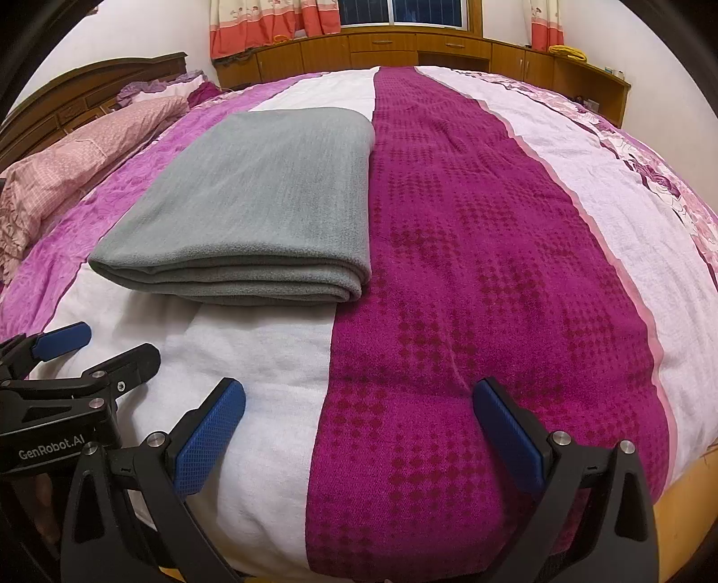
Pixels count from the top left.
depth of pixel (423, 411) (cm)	9.1
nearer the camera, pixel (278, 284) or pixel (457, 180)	pixel (278, 284)
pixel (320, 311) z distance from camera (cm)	11.9
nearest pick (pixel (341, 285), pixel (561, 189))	pixel (341, 285)
